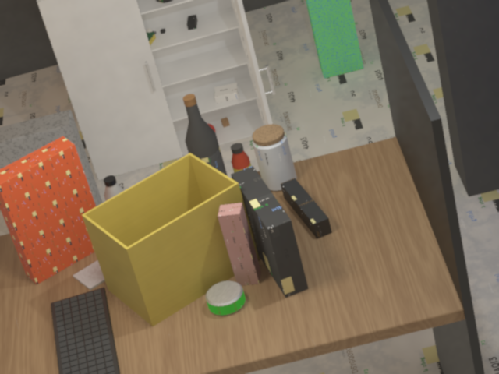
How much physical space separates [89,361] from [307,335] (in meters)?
0.479

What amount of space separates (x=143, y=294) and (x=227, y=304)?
0.603 ft

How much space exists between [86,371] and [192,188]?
1.730ft

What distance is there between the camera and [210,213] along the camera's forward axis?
3094mm

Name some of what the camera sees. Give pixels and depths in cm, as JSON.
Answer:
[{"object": "keyboard", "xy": [84, 334], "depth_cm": 312.1}, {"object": "tile", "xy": [90, 276], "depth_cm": 331.8}]

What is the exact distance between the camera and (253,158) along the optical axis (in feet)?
16.423

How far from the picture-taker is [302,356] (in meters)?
2.956

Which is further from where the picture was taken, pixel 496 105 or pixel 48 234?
pixel 496 105

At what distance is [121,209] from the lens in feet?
10.485

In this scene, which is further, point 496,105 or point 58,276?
point 496,105

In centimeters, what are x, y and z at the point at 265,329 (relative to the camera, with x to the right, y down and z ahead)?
(3.4, 30.8, 302.3)

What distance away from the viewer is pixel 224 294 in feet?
10.160

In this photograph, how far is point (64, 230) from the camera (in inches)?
131.12

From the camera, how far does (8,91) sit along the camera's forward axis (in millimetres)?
5839

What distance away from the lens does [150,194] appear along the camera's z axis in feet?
10.590

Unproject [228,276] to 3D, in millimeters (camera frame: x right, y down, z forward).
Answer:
(-49, 203, 3193)

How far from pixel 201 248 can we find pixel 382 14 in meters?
0.653
